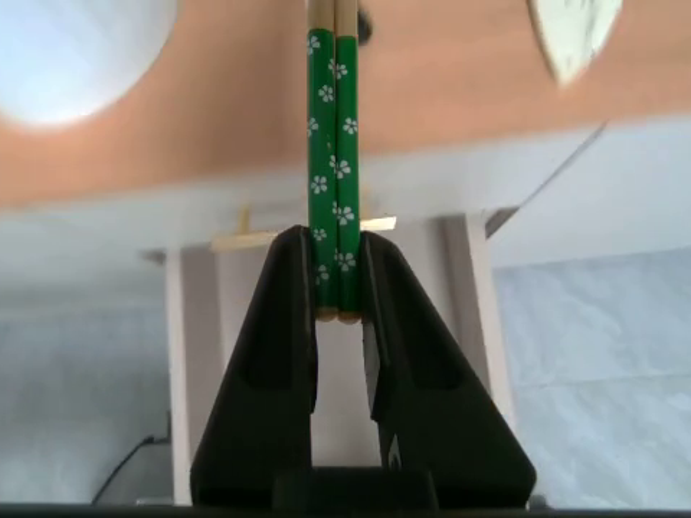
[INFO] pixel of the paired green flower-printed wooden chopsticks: (330, 115)
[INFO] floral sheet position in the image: not found
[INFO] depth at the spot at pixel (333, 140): 12.4 cm
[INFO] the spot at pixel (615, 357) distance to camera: 95.8 cm
